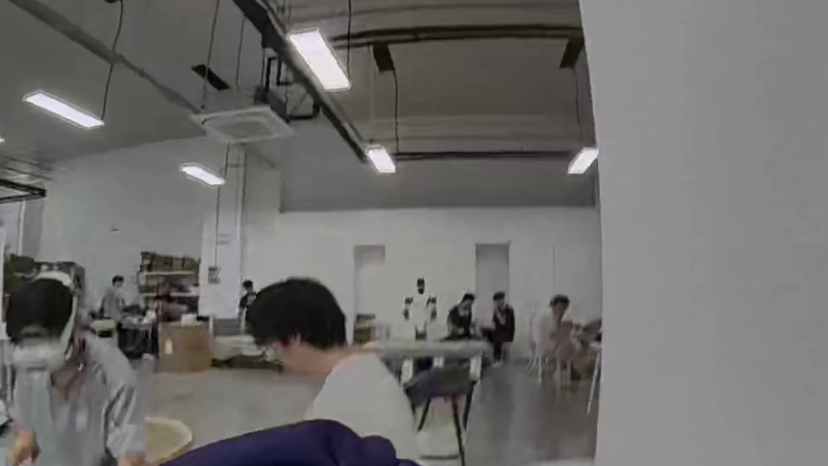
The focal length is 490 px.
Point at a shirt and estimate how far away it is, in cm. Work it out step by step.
Pixel: (360, 396)
Opposite edges: (325, 380), (414, 418)
Size in the image = sqrt((414 - 325)**2 + (418 - 380)**2) = 97 px
Real size ~ 23.9 cm
Depth = focal length * real size / size in the image = 490 * 23.9 / 97 = 120.7 cm
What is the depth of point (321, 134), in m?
9.037
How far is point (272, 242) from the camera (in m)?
9.080
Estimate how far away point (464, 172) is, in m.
8.737
